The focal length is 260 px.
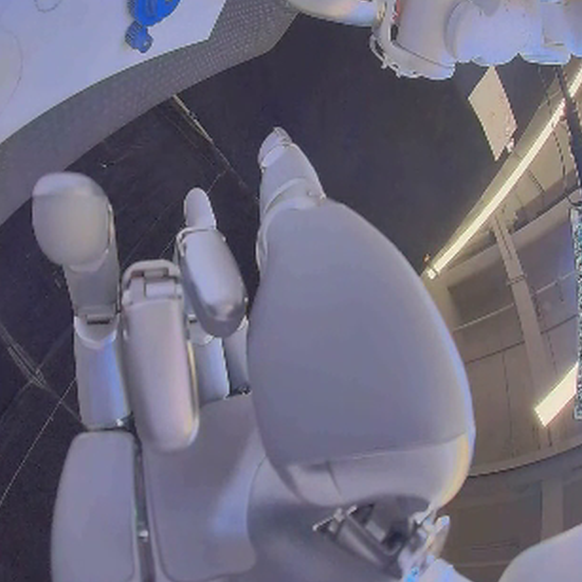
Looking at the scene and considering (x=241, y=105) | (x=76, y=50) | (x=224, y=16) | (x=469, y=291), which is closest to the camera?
(x=76, y=50)

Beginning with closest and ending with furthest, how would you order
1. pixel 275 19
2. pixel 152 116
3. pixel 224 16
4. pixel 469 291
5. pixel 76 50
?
pixel 76 50
pixel 224 16
pixel 275 19
pixel 152 116
pixel 469 291

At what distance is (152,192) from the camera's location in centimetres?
71.2

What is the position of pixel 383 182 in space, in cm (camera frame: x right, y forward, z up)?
(40.3, 100.9, 35.9)

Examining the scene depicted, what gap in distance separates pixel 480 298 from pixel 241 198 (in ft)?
8.837

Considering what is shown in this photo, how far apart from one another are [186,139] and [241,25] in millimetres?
569

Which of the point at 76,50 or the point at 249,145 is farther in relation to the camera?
the point at 249,145

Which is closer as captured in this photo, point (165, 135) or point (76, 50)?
point (76, 50)

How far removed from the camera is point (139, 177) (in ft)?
2.228

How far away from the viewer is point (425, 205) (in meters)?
1.048

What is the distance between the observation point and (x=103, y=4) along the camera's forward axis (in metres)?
0.104

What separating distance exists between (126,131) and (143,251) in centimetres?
32.3

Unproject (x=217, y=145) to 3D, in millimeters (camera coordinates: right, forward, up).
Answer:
(-304, 943, 476)

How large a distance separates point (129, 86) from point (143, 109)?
0.209ft

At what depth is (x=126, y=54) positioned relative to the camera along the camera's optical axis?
0.551 ft

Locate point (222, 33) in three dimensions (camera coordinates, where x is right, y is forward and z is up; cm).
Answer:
(-10.7, 30.8, 32.6)

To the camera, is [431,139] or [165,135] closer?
[165,135]

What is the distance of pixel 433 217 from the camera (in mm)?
1070

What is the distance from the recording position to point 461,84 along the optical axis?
0.799m

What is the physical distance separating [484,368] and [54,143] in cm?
345.1

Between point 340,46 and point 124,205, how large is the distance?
895mm

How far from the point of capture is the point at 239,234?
962mm

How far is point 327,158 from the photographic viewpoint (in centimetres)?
97.1
